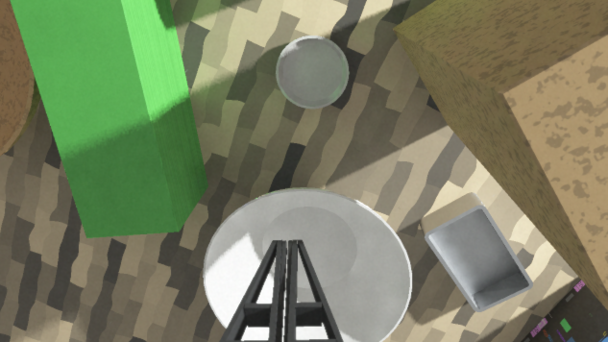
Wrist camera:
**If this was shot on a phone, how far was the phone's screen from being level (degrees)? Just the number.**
23

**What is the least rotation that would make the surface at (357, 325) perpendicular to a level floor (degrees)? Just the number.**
35

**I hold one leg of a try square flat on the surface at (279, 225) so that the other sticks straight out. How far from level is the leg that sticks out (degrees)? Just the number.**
90

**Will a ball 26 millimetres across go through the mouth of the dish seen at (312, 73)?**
yes

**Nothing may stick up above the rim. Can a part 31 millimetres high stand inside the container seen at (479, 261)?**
no

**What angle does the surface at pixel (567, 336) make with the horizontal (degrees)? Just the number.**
90

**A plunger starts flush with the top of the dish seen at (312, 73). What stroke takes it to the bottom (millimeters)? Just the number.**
7

